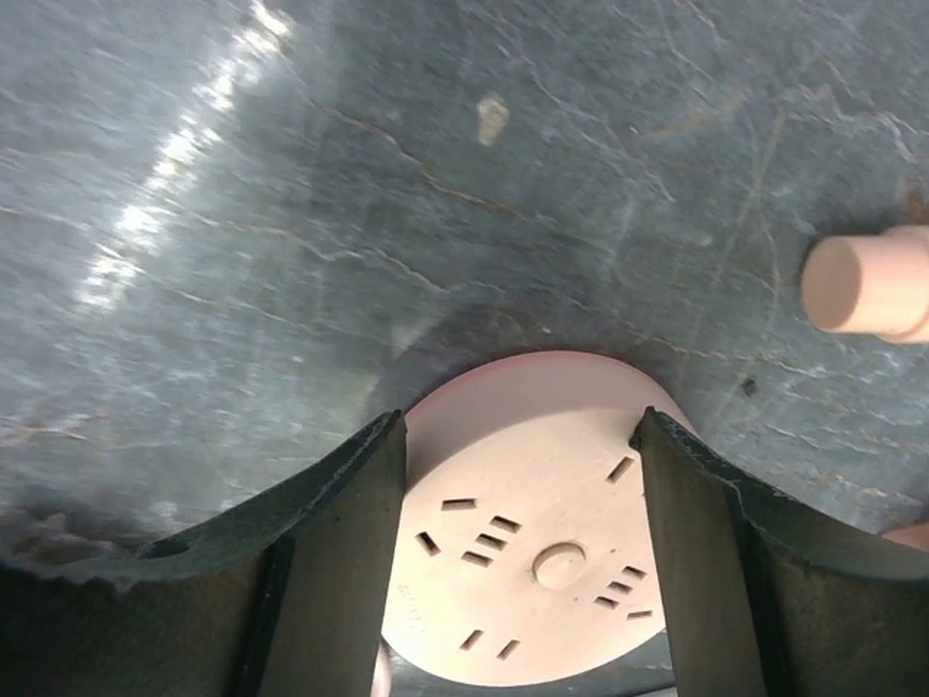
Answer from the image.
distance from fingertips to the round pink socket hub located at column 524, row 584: 4.8 cm
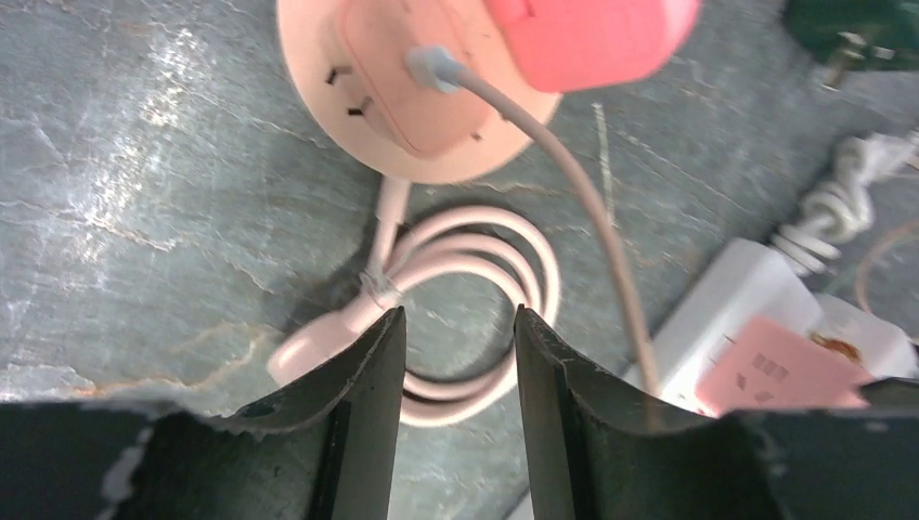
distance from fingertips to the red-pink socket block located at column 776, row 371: 18.7 cm
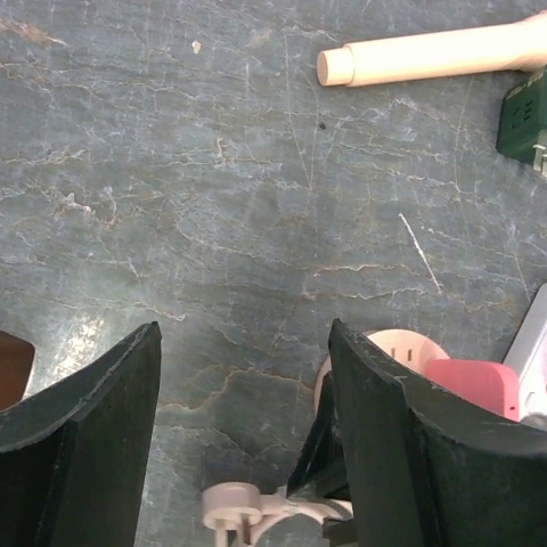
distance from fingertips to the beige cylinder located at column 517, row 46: 37.9 cm
